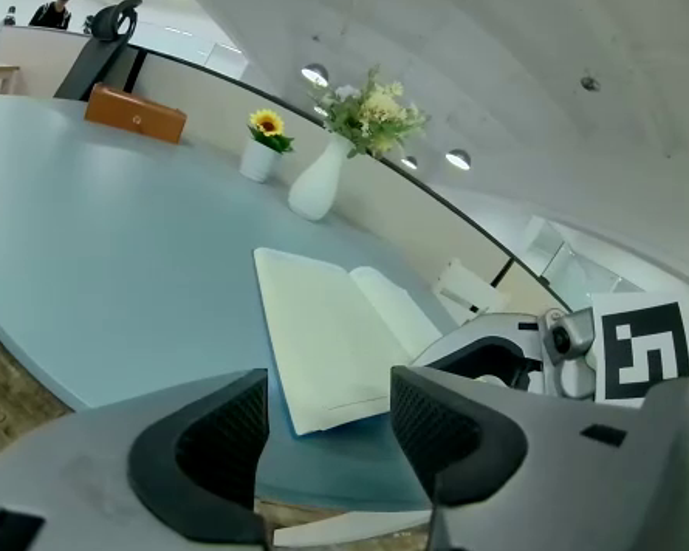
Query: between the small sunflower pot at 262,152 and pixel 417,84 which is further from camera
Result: Pixel 417,84.
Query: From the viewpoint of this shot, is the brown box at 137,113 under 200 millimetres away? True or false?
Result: False.
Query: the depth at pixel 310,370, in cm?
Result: Approximately 16.0 centimetres.
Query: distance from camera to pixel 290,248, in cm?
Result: Approximately 33.1 centimetres.
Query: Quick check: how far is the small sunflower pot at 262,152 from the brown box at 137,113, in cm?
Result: Approximately 32.5 centimetres.
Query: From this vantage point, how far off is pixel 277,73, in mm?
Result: Approximately 3762 millimetres.
